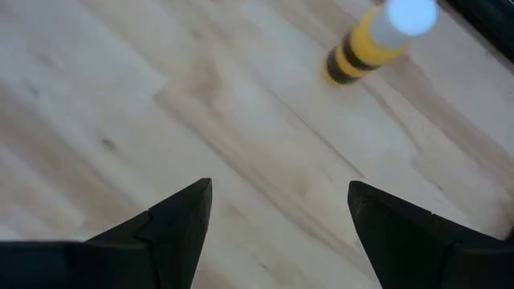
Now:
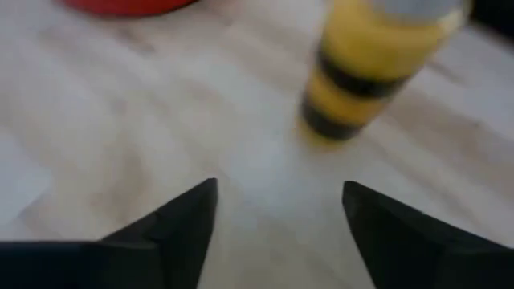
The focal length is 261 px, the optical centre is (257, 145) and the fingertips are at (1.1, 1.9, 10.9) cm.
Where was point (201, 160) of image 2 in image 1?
[259, 80]
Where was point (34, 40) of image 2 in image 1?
out of view
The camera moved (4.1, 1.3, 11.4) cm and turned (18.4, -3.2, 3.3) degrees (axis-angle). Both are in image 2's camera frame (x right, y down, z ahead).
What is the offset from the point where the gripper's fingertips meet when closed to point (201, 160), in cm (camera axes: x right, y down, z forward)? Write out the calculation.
Same point in image 1: (259, 80)
Lens distortion: small
Corrected for the turn = (259, 80) rotated by (-18.4, 3.2, -3.3) degrees = (272, 165)
Parallax in x = 272 - 201 = 71 px
Pixels from centre = 272 - 257 = 15 px
Depth = (focal length * move right - pixels from centre * move ahead) / parallax = (261 * 4.1 - 15 * 11.4) / 71 = (1070.1 - 171) / 71 = 899.1 / 71 = 12.7 cm
Right of the camera = (x - centre x) * depth / focal length = (201 - 257) * 12.7 / 261 = -2.7 cm
Down from the camera = (y - centre y) * depth / focal length = (160 - 145) * 12.7 / 261 = 0.7 cm
From the fingertips = (right, down, depth) - fingertips = (-2.7, 0.7, 12.7) - (1.1, 1.9, 10.9) = (-3.8, -1.2, 1.8) cm
Would the fingertips close on that exact spot? no
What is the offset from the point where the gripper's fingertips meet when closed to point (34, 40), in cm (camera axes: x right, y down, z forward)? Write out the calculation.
Same point in image 1: out of view, so can't triangulate
Estimated depth: about 15.6 cm
Right of the camera: about -13.5 cm
Down from the camera: about -6.4 cm
From the fingertips = (right, down, depth) - fingertips = (-13.5, -6.4, 15.6) - (1.1, 1.9, 10.9) = (-14.6, -8.3, 4.7) cm
Would the fingertips close on that exact spot? no
